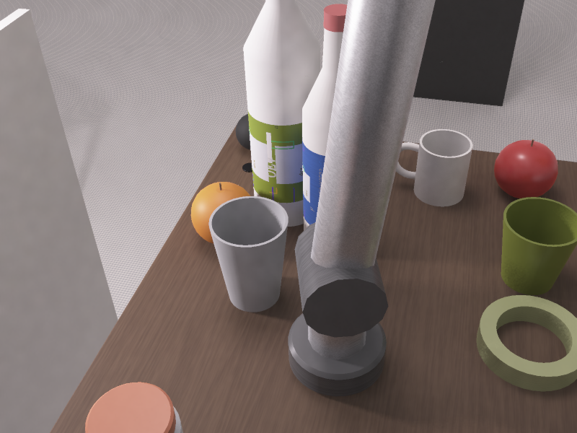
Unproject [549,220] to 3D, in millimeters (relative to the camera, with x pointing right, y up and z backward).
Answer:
(304, -5, -760)

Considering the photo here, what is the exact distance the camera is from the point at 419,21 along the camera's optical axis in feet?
1.424

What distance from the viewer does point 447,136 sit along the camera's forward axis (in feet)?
2.918

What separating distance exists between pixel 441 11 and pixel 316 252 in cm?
206.4

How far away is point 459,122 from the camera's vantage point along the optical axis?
2502 millimetres

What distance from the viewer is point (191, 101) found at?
267.7 cm

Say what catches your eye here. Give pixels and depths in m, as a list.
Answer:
- cup [531,257]: 0.712 m
- mug [439,171]: 0.850 m

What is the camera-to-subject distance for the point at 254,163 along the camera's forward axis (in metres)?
0.826

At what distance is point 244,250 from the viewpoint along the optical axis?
669 mm

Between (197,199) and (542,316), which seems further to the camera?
(197,199)

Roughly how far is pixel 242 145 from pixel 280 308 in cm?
32.1

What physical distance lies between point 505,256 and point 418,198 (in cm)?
18.2

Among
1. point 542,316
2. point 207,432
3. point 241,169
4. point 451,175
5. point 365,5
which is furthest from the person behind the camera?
point 241,169

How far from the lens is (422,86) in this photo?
8.585 feet

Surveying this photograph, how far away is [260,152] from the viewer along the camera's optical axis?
0.801 m

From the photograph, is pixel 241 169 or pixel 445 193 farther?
pixel 241 169

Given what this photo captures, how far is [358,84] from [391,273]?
37.2 cm

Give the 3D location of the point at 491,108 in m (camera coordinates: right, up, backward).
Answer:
(0.799, 0.424, -2.574)
